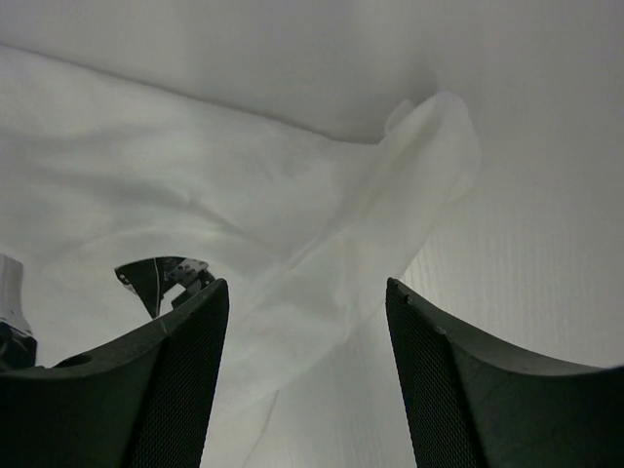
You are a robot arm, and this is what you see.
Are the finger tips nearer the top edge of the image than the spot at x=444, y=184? no
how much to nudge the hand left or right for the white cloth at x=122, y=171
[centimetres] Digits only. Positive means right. -13.4
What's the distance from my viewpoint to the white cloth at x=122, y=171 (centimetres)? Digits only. 27.6
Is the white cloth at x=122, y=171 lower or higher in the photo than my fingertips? higher
